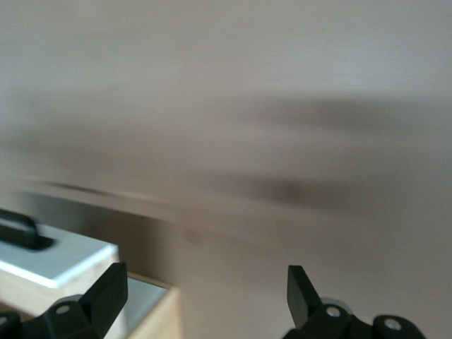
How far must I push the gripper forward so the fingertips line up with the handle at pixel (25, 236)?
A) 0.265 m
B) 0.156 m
B) 0.156 m
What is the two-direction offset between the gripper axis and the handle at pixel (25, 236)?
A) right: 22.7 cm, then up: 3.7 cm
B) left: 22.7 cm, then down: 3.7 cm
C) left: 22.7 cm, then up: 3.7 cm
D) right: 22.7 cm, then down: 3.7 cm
B) left: 22.7 cm, then down: 3.7 cm
